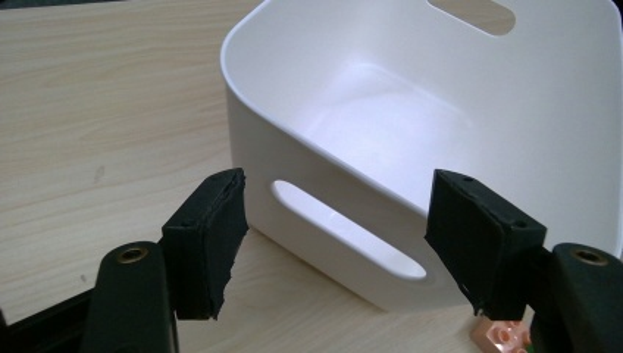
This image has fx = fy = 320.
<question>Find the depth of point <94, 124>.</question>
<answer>around 271 mm</answer>
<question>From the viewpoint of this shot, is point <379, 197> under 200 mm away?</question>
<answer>yes</answer>
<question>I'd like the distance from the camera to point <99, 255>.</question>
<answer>around 221 mm</answer>
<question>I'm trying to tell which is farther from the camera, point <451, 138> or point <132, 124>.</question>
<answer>point <451, 138></answer>
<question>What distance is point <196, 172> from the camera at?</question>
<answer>around 266 mm</answer>
